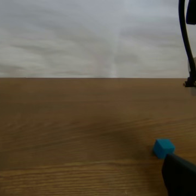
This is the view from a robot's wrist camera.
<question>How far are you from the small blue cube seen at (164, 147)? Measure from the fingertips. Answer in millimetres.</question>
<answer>292 mm.</answer>
